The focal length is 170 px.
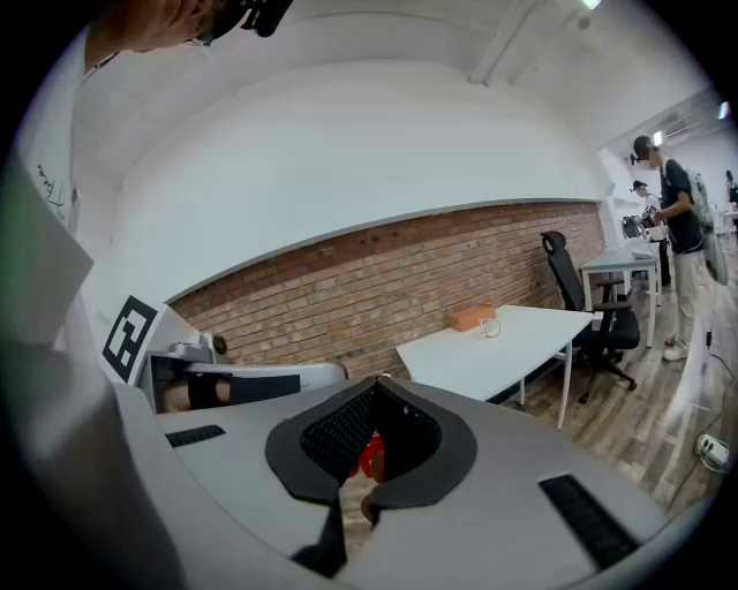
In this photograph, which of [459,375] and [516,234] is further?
[516,234]

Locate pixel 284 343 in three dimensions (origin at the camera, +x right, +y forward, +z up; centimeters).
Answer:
(-54.1, 92.6, -29.5)

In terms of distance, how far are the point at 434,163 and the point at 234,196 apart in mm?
1151

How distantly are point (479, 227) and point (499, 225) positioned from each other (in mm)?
198

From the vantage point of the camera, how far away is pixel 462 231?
101.8cm

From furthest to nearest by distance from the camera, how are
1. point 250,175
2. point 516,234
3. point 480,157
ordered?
point 516,234
point 480,157
point 250,175

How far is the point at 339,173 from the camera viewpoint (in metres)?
0.793

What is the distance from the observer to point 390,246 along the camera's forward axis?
3.215 feet

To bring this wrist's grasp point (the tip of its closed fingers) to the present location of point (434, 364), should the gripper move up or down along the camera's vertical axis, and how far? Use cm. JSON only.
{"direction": "down", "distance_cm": 23.2}

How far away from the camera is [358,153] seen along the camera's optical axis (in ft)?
2.621

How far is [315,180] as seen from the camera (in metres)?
0.781

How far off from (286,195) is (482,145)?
1.322 m

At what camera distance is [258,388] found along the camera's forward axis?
3.20 inches

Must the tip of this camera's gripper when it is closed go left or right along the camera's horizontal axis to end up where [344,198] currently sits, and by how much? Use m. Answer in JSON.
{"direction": "left", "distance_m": 0.157}

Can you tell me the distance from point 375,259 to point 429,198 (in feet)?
1.478

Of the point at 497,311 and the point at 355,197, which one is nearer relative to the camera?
the point at 355,197

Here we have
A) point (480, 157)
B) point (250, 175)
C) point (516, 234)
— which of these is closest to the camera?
point (250, 175)

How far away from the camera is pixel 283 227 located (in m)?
0.781

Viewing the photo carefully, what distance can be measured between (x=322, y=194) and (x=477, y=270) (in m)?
1.019

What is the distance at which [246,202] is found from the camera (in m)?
0.745

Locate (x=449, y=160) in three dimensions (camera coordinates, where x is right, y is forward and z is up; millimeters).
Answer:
(437, 859, 805)

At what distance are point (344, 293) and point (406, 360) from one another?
0.482 m

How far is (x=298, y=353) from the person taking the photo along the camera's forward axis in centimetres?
93.3

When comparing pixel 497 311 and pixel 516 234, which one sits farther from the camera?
pixel 516 234

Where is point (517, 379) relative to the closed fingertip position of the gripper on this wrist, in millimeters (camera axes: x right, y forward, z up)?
(414, 287, -198)

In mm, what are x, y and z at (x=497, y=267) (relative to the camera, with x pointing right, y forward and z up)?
(819, 1040, 174)

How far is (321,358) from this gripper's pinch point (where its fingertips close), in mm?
952
